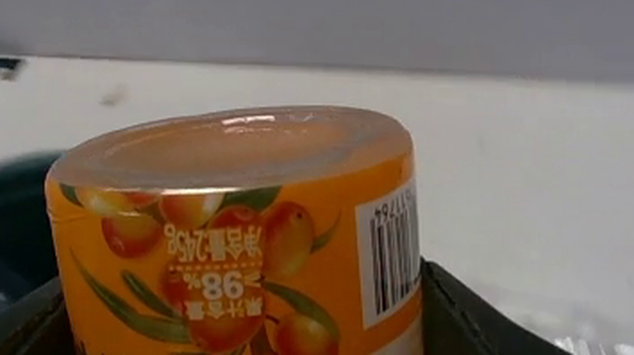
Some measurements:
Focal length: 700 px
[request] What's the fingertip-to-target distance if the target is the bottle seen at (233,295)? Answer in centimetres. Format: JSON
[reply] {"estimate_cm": 5.1}
